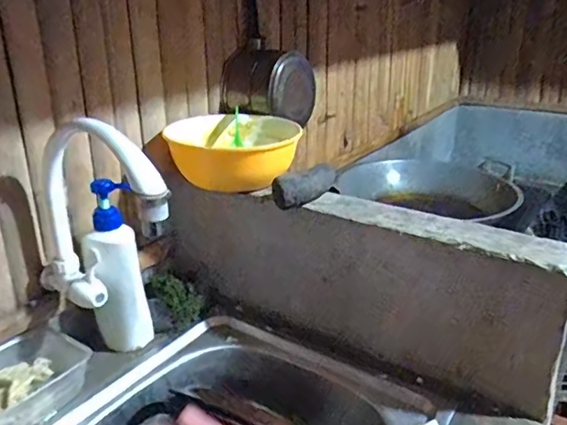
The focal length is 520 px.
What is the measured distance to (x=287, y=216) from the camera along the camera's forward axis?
75.1 cm

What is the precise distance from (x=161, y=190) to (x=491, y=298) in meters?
0.406

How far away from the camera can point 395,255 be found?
669 mm

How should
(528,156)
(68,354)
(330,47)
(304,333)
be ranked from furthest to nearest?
(528,156)
(330,47)
(304,333)
(68,354)

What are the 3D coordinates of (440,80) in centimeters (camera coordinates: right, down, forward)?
(65.3, -54.6, 215.7)

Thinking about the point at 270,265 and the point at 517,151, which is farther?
the point at 517,151

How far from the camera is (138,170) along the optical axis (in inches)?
20.21

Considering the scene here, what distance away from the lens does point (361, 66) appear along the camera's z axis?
4.529ft

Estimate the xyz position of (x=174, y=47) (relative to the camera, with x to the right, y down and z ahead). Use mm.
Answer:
(-173, -262, 835)

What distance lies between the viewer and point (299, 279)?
30.79 inches

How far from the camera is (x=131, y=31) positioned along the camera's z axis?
758 millimetres

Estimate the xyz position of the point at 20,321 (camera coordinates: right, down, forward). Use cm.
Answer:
(-34.1, 14.2, 68.4)

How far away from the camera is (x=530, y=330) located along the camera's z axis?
1.998ft

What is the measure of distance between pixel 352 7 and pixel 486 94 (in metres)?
1.146

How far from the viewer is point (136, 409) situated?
2.256ft

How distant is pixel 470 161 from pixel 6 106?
6.340ft

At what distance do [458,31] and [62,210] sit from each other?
1.663 m

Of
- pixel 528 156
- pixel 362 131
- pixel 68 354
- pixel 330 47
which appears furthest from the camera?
pixel 528 156

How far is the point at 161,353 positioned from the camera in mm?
761

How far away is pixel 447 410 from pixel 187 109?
1.972 ft

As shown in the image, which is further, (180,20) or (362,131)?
(362,131)

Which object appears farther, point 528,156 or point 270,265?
point 528,156

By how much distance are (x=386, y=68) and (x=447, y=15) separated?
41.5 centimetres
